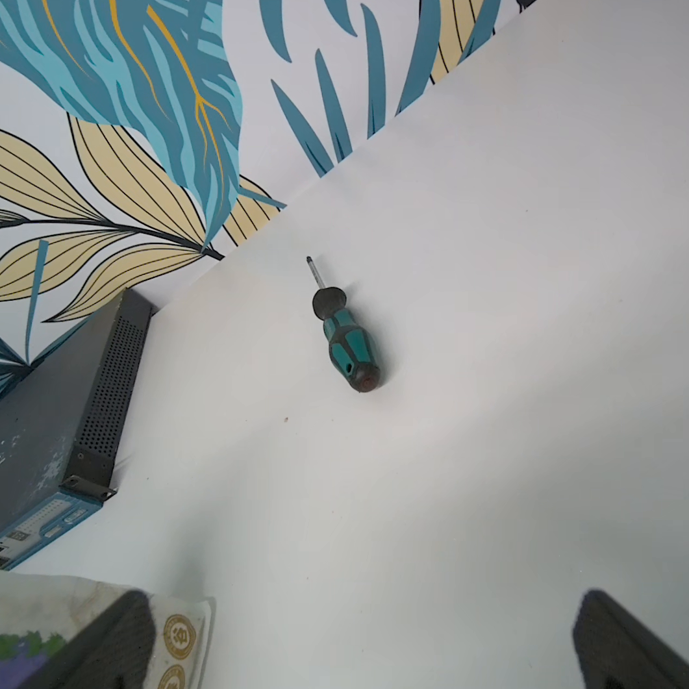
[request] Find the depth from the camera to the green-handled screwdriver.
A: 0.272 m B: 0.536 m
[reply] A
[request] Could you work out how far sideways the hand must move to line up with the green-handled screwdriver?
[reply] left: 0.008 m
